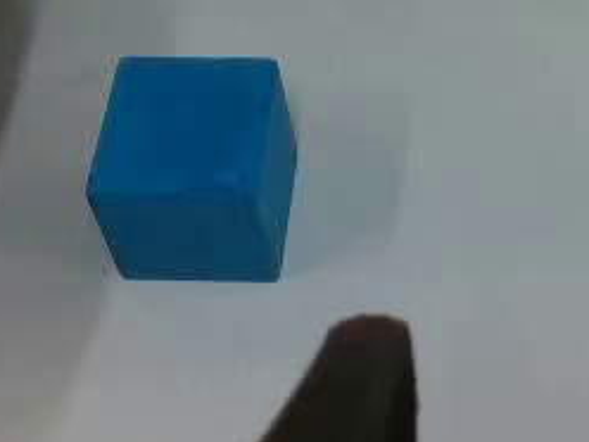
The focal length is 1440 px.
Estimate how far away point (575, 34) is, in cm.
49.8
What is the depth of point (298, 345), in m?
0.426
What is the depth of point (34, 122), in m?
0.484
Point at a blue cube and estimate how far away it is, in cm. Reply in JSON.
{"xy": [191, 169], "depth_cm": 41.0}
